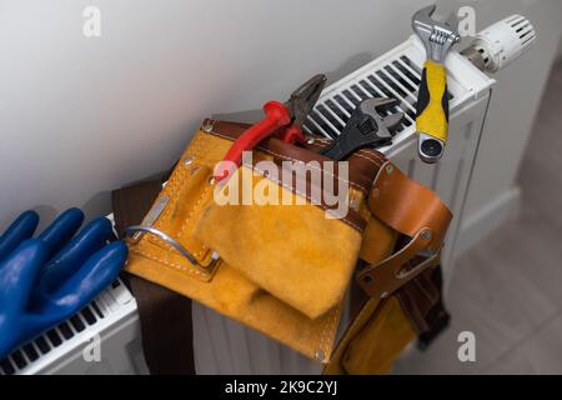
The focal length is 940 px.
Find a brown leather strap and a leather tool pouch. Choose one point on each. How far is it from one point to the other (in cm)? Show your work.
Brown leather strap: at (156, 299), depth ≈ 102.4 cm
Leather tool pouch: at (276, 240), depth ≈ 99.0 cm
Difference in the image plane ≈ 14.7 cm
Depth difference = 102.4 − 99.0 = 3.4 cm
Straight-line distance = √(difference in the image plane² + depth difference²) = √(14.7² + 3.4²) = 15.1 cm
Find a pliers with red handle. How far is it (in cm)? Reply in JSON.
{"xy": [275, 124], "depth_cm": 104.9}
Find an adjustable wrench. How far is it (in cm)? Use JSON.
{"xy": [433, 83], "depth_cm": 111.4}
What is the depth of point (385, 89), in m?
1.146
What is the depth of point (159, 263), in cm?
103.7
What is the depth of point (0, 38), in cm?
93.7
